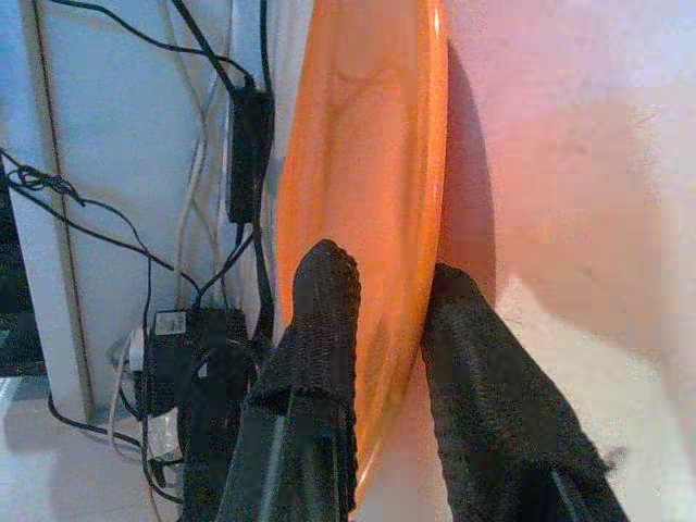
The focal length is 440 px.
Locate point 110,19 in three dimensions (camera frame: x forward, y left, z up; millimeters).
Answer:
(389, 213, 222)

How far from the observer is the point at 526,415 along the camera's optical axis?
0.062 m

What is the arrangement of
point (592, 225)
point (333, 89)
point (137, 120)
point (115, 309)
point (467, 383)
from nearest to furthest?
1. point (467, 383)
2. point (592, 225)
3. point (333, 89)
4. point (137, 120)
5. point (115, 309)

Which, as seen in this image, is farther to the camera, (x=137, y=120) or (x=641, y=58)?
(x=137, y=120)

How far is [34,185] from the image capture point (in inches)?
16.11

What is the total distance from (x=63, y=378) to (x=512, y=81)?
67.3 centimetres

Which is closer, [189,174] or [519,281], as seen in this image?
[519,281]

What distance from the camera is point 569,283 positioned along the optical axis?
9.3 centimetres

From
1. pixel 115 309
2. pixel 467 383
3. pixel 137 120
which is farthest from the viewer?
pixel 115 309

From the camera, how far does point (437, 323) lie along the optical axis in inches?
3.20

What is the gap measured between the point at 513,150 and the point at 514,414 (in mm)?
69

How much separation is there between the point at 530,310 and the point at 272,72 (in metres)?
0.373

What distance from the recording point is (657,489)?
0.079m

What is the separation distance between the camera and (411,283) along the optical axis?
0.089 metres

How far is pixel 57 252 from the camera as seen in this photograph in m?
0.483

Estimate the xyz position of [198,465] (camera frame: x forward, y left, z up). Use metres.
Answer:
(0.342, 0.117, -0.154)

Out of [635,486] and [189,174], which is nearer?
[635,486]

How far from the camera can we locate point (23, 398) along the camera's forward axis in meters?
0.654

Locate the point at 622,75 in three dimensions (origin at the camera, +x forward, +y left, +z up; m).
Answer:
(0.085, -0.053, 0.037)

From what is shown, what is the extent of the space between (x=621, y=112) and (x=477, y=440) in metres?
0.069

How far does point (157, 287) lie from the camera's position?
561mm

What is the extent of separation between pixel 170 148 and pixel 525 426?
0.485 metres

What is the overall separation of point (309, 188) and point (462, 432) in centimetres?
22.0
